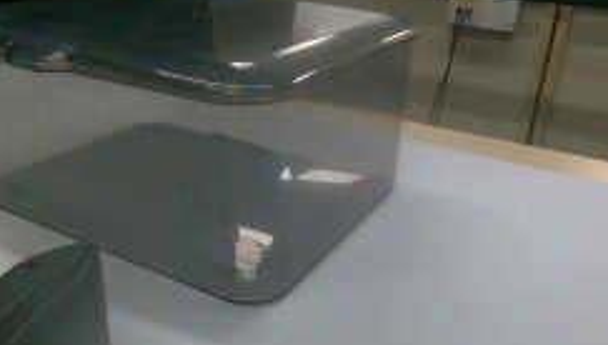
Tell me the distance between the camera and point 391,6.
A: 150.9 centimeters B: 296.5 centimeters
A
Estimate the camera's range to point 551,166.
A: 303.5 centimeters B: 161.1 centimeters C: 45.4 centimeters D: 85.5 centimeters
C
Report the depth value at point 579,131.
A: 141.0 centimeters B: 67.9 centimeters C: 32.7 centimeters
A
camera-to-point 479,26 minus camera-to-point 226,133?
A: 253.0 centimeters B: 118.7 centimeters
B
Find the distance between point 586,263 and the camera.
A: 4.3 centimeters B: 8.0 centimeters C: 27.7 centimeters D: 14.8 centimeters
C
